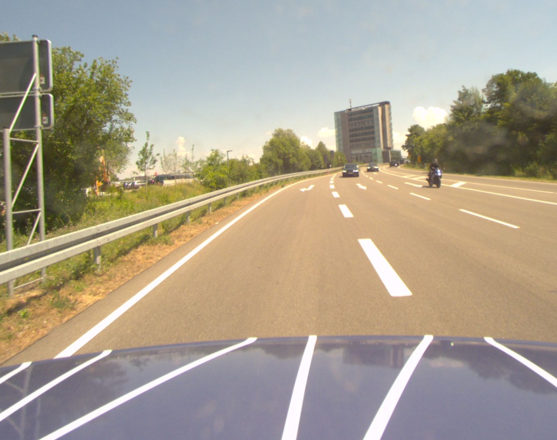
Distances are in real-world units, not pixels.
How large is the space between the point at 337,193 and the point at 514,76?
94.1 feet

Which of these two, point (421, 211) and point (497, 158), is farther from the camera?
point (497, 158)

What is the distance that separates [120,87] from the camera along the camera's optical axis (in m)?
15.0

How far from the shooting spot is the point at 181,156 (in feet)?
97.5

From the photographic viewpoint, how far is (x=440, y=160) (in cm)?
5343

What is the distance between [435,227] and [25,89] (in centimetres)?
835

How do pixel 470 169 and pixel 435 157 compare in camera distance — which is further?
pixel 435 157

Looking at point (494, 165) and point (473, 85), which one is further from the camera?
point (473, 85)

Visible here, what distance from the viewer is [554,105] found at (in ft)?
74.6

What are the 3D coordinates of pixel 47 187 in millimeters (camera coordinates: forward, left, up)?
(14818, 9167, 1451)

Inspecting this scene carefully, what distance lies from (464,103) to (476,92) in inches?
67.2

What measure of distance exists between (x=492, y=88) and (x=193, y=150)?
32.4 metres

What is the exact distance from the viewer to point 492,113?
108ft

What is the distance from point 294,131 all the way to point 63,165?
2250 inches

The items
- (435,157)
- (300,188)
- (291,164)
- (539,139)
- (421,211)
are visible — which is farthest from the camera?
(291,164)

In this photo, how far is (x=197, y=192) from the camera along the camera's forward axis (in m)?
33.1

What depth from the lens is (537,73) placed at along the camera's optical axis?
1206 inches

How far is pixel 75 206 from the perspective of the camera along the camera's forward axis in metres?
15.7

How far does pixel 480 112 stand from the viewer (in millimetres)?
33943

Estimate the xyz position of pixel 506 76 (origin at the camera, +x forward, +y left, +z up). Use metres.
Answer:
(29.39, -22.21, 13.75)

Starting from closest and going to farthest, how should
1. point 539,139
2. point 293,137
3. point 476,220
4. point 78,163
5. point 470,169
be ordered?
point 476,220, point 78,163, point 539,139, point 470,169, point 293,137

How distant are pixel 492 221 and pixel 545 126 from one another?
25.4 metres

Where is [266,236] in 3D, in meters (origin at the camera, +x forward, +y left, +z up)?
(8.38, 0.24, -0.36)
